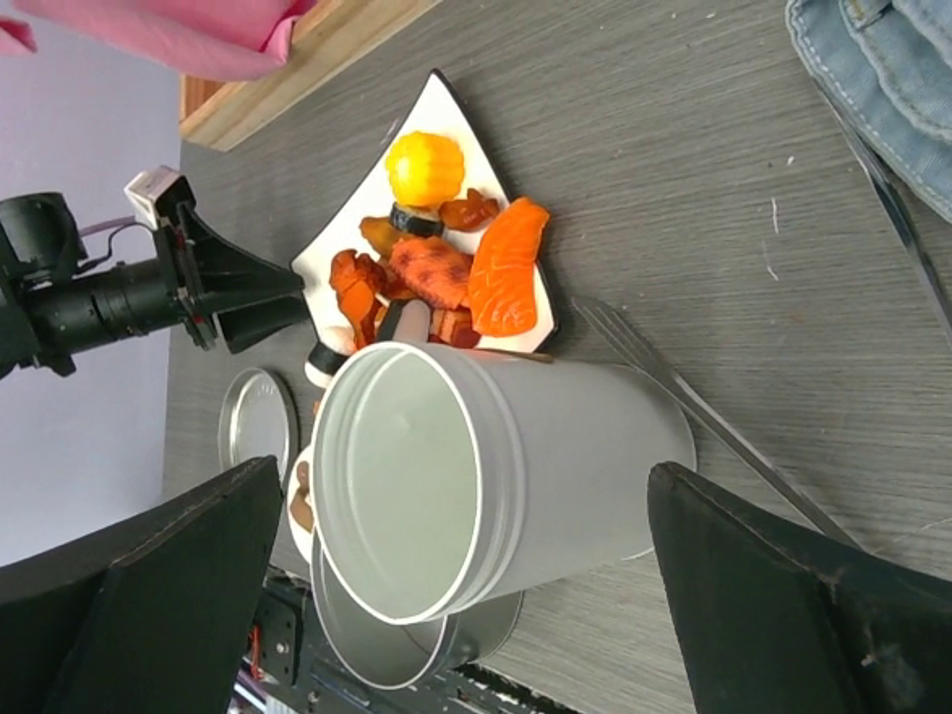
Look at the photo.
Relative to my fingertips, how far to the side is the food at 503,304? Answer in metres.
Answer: right: 0.020 metres
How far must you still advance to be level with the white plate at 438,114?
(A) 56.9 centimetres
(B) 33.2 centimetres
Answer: B
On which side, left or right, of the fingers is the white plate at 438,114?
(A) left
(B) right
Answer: A
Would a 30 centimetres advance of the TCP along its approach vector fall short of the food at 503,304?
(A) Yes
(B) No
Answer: B
